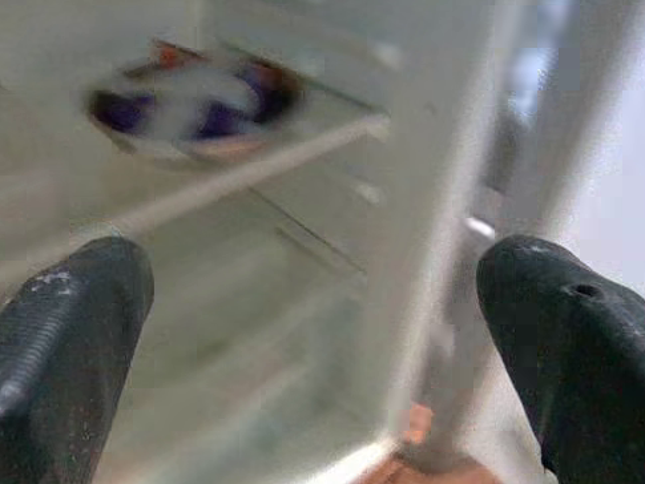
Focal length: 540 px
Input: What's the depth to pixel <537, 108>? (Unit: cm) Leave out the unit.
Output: 37.6
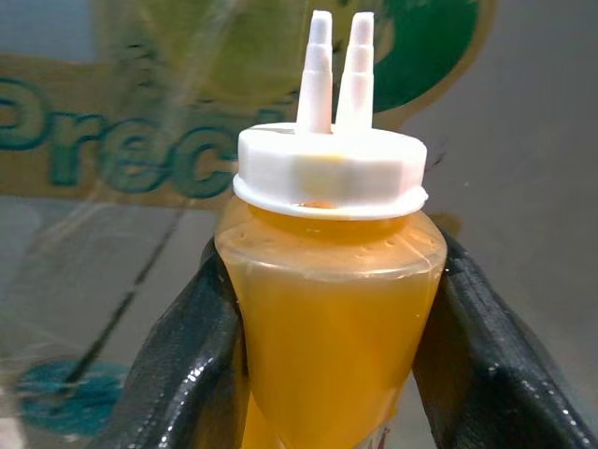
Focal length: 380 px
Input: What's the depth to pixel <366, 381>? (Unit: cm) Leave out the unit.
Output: 6.8
